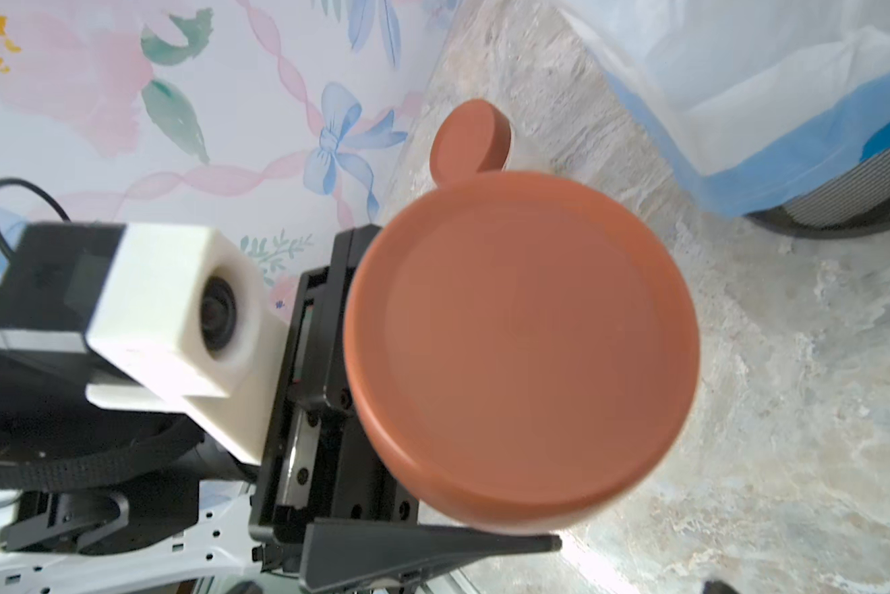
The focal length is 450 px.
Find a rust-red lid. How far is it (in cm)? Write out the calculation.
Position in the image: (524, 317)
Edge pixels: (425, 195), (613, 498)
Size in pixels = sqrt((613 - 425)**2 + (498 - 195)**2) = 357 px
Real size ~ 7.4 cm
Depth = focal length * real size / size in pixels = 450 * 7.4 / 357 = 9.3 cm
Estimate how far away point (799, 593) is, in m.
0.30
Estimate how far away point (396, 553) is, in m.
0.14
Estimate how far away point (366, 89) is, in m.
0.67
